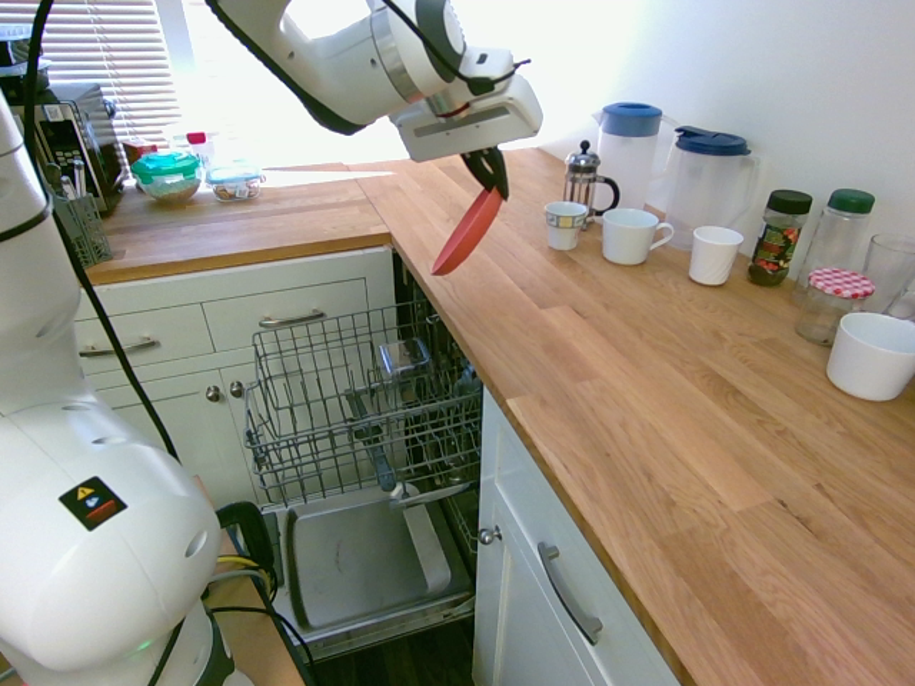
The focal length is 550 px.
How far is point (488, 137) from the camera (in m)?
0.726
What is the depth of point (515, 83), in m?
0.664
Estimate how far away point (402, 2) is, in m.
0.540
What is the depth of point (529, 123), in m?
0.687
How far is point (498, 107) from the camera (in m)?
0.688
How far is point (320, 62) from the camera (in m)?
0.562
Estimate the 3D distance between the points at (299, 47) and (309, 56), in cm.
2.2
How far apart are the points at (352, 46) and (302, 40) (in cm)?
5.1
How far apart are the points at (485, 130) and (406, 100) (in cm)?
15.9
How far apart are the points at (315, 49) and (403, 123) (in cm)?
19.8
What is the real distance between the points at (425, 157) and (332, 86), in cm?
23.2
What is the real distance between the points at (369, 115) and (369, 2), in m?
0.123
